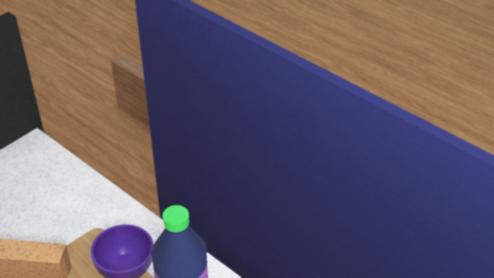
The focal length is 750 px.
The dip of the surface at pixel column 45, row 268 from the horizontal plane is 90 degrees.
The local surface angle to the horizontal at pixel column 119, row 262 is 0 degrees.
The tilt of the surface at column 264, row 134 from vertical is 0 degrees.
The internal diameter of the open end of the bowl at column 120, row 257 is 8.2 cm.
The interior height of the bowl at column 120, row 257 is 4.3 cm.
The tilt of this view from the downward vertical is 48 degrees.
